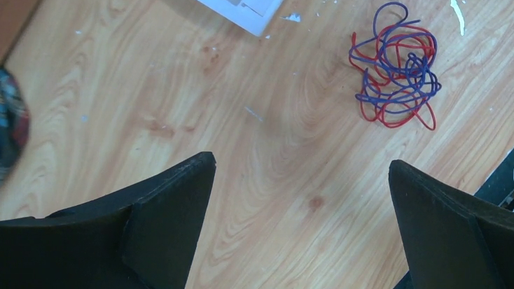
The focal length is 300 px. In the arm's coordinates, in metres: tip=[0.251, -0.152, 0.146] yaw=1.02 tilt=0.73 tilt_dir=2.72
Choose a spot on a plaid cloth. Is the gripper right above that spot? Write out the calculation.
Plaid cloth: pixel (13, 108)
Spot straight below the gripper: (320, 124)
Offset right in the image ≈ -0.304 m
Offset up in the image ≈ 0.011 m
Image right, in the arm's axes = (cos(yaw), sin(yaw)) = (cos(1.02), sin(1.02)) = (0.523, 0.852)
Image up, in the arm's axes = (-sin(yaw), cos(yaw)) = (-0.852, 0.523)
Move = offset right × image right + offset up × image up = -0.304 × (0.523, 0.852) + 0.011 × (-0.852, 0.523) = (-0.168, -0.253) m
Target = tip + move = (0.251, -0.152) + (-0.168, -0.253) = (0.083, -0.405) m
Length of the move = √((-0.168)² + (-0.253)²) = 0.304 m
Lined up (within 0.02 m)? 0.304 ≥ 0.02, so no
